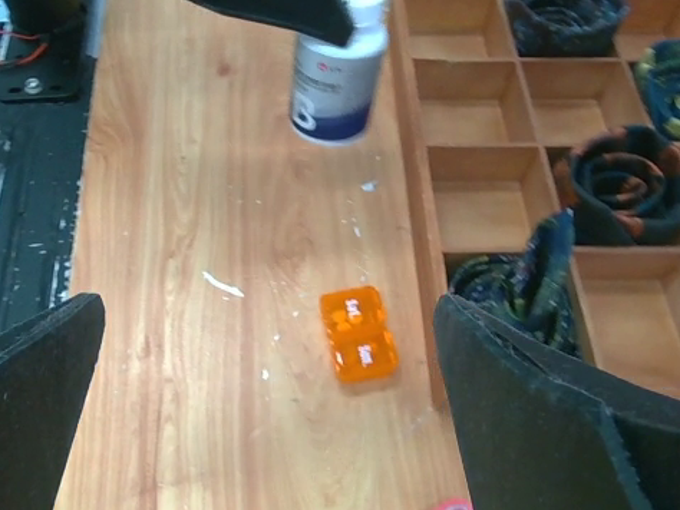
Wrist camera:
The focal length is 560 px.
How far does the point at (190, 50) sit from the point at (580, 366) (inches)? Digits only.
18.7
Between the point at (475, 143) and the point at (258, 78), how far is it (inches)? Digits only.
7.9
Find the real distance, not the image one, between the point at (36, 371) and the point at (68, 371). Measure in inches. Digits only.
0.6
Let me know the depth of the point at (395, 504). Measure in inches. Digits only.
13.3
Depth estimate for the point at (190, 50), please. Measure in inches. Digits only.
19.4
Compute the depth of the point at (258, 78) in camera coordinates. Measure in inches. Digits only.
19.0
